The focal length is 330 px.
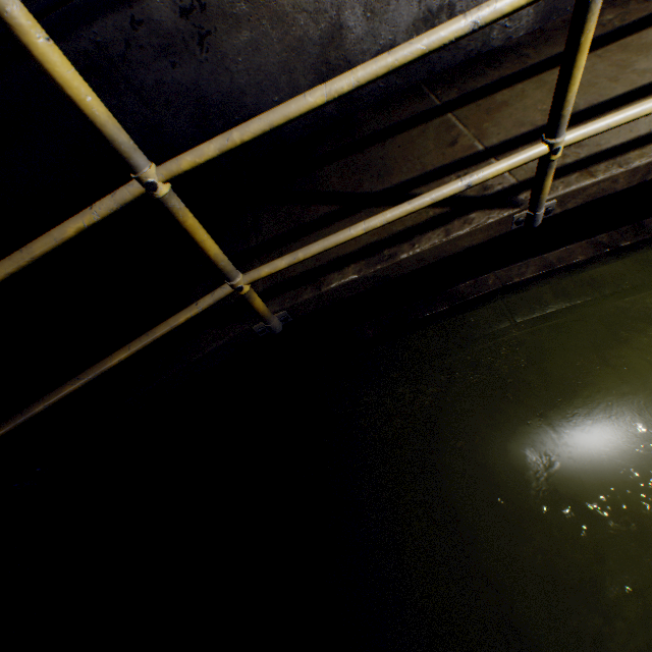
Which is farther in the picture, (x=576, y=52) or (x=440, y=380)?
(x=440, y=380)

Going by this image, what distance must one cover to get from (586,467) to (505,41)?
2.56 metres

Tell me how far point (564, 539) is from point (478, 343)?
1.06 meters

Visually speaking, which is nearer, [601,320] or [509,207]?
[509,207]

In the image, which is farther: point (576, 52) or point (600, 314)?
point (600, 314)

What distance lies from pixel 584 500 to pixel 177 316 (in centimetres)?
205

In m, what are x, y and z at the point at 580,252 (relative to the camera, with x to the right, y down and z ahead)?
(1.51, -0.44, 1.93)

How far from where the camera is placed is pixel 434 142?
5.81ft

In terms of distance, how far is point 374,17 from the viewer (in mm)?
1847

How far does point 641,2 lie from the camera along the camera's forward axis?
6.06 ft

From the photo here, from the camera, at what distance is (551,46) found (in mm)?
1896

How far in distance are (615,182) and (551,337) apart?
0.96 metres

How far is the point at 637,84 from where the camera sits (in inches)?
60.0

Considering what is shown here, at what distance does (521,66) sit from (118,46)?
2.19m

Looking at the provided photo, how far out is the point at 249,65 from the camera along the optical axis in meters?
1.88

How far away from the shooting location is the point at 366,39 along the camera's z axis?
1914mm

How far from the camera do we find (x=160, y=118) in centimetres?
192

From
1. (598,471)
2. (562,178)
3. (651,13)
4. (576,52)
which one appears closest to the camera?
(576,52)

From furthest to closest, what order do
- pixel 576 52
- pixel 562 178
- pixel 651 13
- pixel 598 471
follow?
1. pixel 651 13
2. pixel 598 471
3. pixel 562 178
4. pixel 576 52

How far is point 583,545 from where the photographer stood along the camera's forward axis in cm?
150

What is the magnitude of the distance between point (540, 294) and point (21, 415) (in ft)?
8.79

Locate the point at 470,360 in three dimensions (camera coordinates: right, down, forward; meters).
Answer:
(0.93, 0.22, 2.10)

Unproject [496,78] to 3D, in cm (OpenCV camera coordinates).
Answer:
(99, -144, 190)
